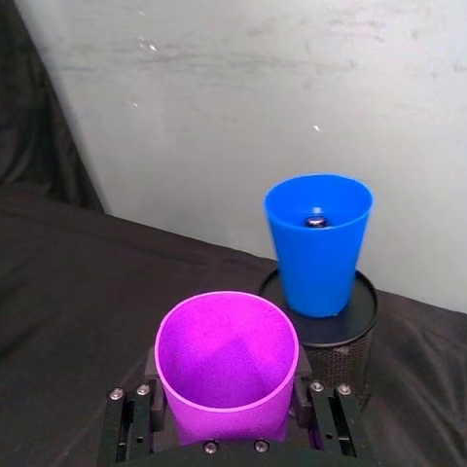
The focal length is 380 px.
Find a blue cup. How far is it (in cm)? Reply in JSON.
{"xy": [317, 213], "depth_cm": 28.5}
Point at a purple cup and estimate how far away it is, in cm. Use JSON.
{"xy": [226, 350], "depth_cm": 15.7}
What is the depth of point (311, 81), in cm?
60.5
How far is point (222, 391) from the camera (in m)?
0.164
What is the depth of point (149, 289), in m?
0.455
